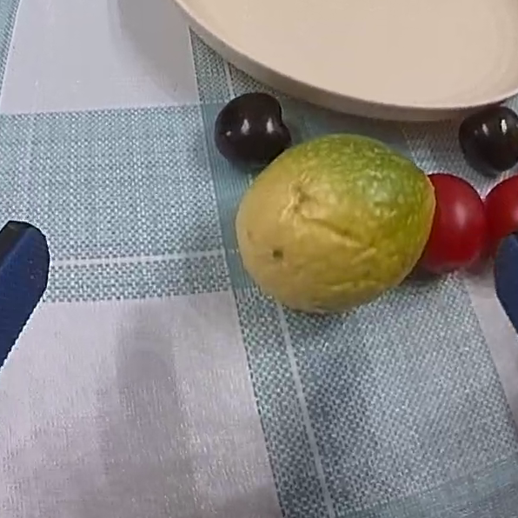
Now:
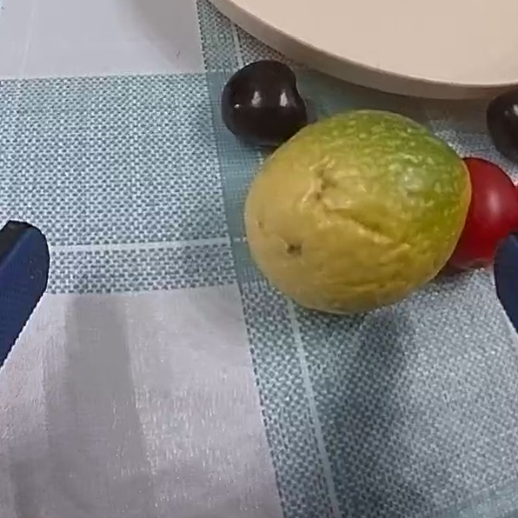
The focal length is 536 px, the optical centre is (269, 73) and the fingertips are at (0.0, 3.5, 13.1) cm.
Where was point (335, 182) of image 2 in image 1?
[311, 195]
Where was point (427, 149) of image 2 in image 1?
[391, 166]
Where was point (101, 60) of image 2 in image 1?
[105, 94]
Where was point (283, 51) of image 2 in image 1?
[270, 84]
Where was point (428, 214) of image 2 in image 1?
[393, 221]
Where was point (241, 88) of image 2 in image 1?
[232, 117]
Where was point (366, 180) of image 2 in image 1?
[337, 193]
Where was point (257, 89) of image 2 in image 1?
[246, 117]
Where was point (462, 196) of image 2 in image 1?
[425, 206]
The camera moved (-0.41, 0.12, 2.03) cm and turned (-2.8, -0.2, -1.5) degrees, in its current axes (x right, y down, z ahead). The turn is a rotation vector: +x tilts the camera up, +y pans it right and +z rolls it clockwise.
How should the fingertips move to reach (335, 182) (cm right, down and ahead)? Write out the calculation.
Match in image 1: (311, 195)
Lens distortion: small
Without the rotation = (311, 195) rotated by (2.8, 0.2, 1.5) degrees = (310, 169)
Shift in x = 310 − 335 = -25 px
Pixels from centre = 310 − 269 = 41 px
Depth = (focal length × move right − pixels from centre × move ahead) / shift = (536 × (-0.41) − 41 × 2.03) / (-25) = (-219.76 − 83.23) / (-25) = -302.99 / (-25) = 12.1 cm
Right of the camera = (x − centre x) × depth / focal length = (335 − 269) × 12.1 / 536 = 1.5 cm
Down from the camera = (y − centre y) × depth / focal length = (182 − 73) × 12.1 / 536 = 2.5 cm
From the fingertips = (right, down, depth) − fingertips = (1.5, 2.5, 12.1) − (0.0, 3.5, 13.1) = (1.5, -1.0, -1.0) cm
Between the fingers? maybe
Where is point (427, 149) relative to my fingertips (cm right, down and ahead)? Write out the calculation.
Match in image 1: (391, 166)
Lens distortion: small
Without the rotation = (391, 166) rotated by (2.8, 0.2, 1.5) degrees = (390, 142)
Shift in x = 390 − 427 = -37 px
Pixels from centre = 390 − 269 = 121 px
Depth = (focal length × move right − pixels from centre × move ahead) / shift = (536 × (-0.41) − 121 × 2.03) / (-37) = (-219.76 − 245.63) / (-37) = -465.39 / (-37) = 12.6 cm
Right of the camera ≈ 3.9 cm
Down from the camera ≈ 1.9 cm
From the fingertips = (right, down, depth) − fingertips = (3.9, 1.9, 12.6) − (0.0, 3.5, 13.1) = (3.9, -1.6, -0.5) cm
Between the fingers? maybe
